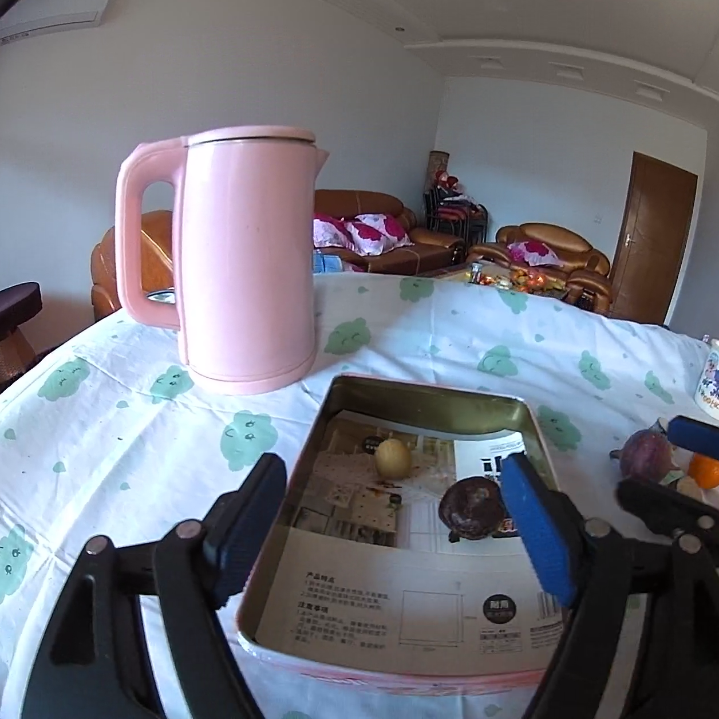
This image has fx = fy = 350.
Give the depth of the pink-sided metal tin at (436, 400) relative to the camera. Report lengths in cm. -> That's 26.1 centimetres.
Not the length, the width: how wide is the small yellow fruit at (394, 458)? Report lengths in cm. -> roughly 2.4 centimetres
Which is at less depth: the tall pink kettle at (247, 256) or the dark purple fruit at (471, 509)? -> I'd say the dark purple fruit.
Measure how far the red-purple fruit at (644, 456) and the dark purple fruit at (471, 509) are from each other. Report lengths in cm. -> Around 15.7 centimetres, point to point.
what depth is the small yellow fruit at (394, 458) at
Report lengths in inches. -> The small yellow fruit at (394, 458) sits about 8.7 inches away.
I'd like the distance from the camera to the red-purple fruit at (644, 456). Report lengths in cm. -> Roughly 21.6 centimetres.
